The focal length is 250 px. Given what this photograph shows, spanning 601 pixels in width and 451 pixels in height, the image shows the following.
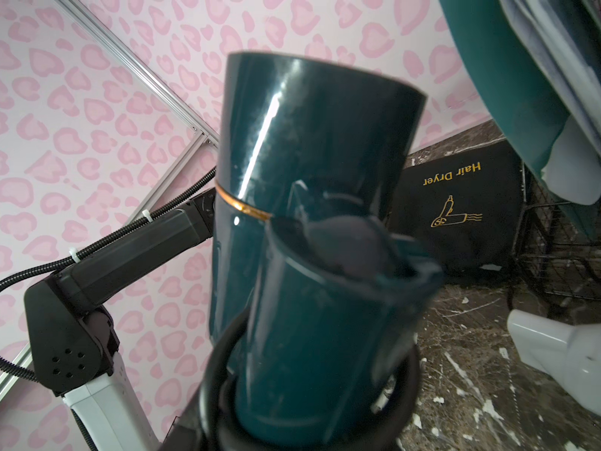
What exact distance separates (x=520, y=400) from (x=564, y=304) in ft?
0.34

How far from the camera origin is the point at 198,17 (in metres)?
0.59

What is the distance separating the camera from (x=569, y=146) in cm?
25.1

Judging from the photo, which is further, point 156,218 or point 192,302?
point 192,302

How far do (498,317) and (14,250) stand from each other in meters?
0.92

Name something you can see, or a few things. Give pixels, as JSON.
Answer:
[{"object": "white hair dryer", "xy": [581, 359]}]

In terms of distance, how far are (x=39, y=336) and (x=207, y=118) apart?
0.73 m

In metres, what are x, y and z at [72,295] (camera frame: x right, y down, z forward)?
(-0.272, 0.078, 0.274)

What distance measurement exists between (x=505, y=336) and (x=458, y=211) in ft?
0.62

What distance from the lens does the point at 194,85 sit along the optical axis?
741mm

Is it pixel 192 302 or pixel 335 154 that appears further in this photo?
pixel 192 302

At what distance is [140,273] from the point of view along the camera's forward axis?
0.32 meters

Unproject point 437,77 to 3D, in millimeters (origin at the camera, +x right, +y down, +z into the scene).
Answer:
(266, -271, 528)

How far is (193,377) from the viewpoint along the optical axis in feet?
2.37

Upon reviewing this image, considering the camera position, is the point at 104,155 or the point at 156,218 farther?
the point at 104,155

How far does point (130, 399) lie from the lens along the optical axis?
316 millimetres

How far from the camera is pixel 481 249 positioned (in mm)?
356

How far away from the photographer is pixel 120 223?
0.66m
